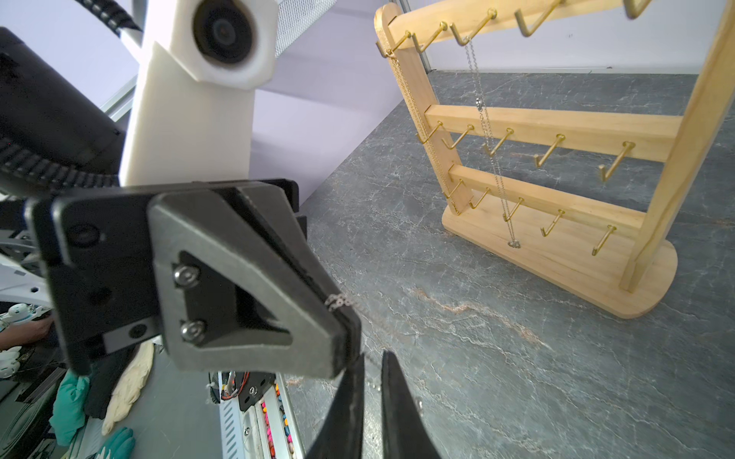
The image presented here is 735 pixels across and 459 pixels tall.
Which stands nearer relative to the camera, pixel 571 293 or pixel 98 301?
pixel 98 301

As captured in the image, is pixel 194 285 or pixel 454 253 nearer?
pixel 194 285

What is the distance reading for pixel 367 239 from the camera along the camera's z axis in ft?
1.634

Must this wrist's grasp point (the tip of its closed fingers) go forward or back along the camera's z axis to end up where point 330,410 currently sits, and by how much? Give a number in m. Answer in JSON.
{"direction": "back", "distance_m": 0.028}

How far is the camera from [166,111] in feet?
0.281

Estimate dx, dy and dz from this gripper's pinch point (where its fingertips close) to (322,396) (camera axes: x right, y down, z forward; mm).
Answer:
(-67, 180, 272)

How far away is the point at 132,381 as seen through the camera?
62.2 cm

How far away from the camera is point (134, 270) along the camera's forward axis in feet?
0.271

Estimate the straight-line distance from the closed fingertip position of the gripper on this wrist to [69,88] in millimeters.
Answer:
196

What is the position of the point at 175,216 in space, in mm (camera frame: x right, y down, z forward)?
(-57, -2, 76)

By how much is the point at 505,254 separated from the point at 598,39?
38.9 cm

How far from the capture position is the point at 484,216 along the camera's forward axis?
37.5 centimetres

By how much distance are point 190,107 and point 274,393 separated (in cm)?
44.6

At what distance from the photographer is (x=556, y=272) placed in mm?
291

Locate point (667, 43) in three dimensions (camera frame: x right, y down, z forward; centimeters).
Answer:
(42.5, -23.9, 36.6)

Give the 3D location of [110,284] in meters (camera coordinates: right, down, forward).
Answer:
(-0.079, 0.017, 0.079)

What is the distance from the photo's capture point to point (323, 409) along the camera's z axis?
14.03 inches

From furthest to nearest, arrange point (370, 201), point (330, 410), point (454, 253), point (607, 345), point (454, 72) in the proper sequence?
point (454, 72)
point (370, 201)
point (454, 253)
point (607, 345)
point (330, 410)

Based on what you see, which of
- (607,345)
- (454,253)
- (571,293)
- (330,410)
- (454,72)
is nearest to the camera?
(330,410)

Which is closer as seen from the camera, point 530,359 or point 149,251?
point 149,251

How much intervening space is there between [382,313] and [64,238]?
36.2cm

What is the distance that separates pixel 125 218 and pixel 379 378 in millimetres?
336

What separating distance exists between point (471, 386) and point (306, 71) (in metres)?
0.681

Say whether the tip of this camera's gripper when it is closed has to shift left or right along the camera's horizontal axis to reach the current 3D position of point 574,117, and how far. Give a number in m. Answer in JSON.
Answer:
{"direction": "right", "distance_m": 0.148}

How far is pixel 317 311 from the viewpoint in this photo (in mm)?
69

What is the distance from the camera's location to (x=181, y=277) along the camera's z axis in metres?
0.080

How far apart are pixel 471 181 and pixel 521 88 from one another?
32.6 centimetres
